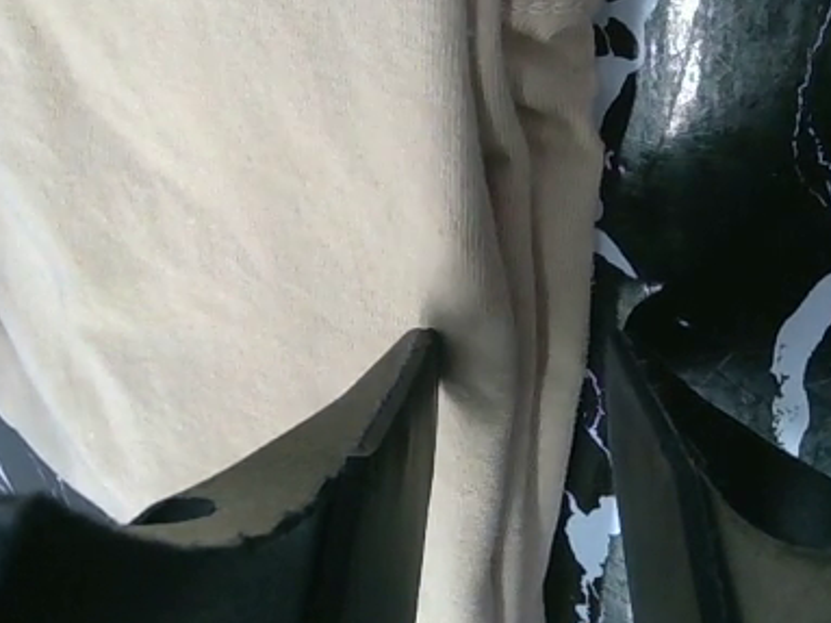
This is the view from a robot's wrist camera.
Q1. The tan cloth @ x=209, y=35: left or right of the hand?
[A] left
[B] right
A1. [A] left

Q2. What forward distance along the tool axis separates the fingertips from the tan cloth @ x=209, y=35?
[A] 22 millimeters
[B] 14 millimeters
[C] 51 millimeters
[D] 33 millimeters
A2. [D] 33 millimeters

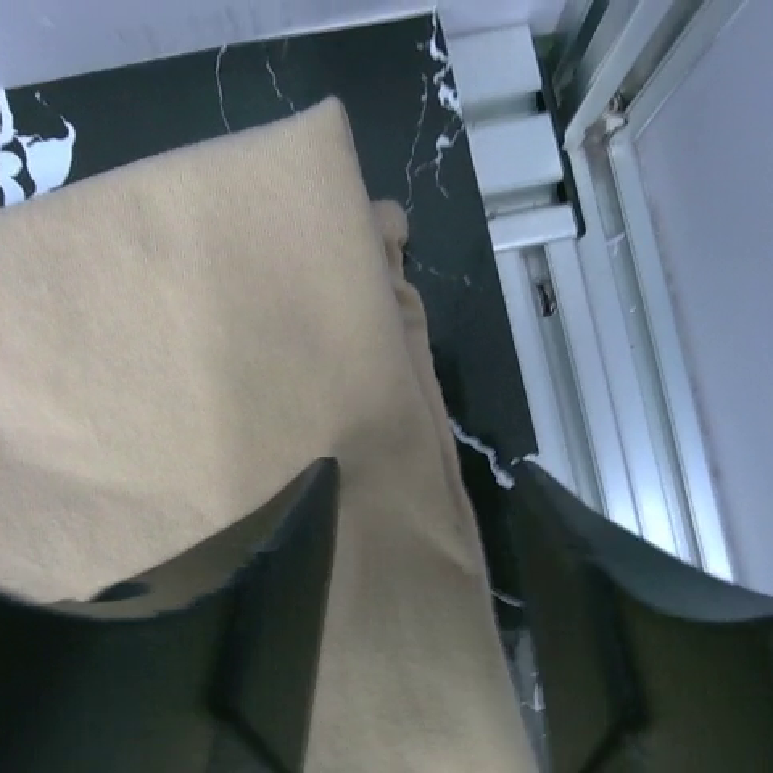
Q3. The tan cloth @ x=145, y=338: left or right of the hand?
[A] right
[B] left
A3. [B] left

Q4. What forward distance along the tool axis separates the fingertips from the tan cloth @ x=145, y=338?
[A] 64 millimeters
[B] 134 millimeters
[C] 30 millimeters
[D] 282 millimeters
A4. [C] 30 millimeters

